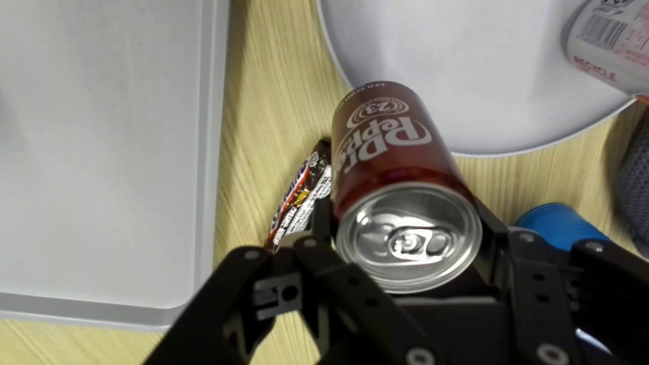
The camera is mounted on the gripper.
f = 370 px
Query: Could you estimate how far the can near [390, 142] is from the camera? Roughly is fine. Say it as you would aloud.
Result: one hundred fifty millimetres
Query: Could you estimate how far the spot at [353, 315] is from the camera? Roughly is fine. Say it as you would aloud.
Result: eighty-one millimetres
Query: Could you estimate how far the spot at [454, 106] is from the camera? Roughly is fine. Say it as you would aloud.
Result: two hundred eighty-one millimetres
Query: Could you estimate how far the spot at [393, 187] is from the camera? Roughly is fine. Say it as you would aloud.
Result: one hundred thirty-two millimetres
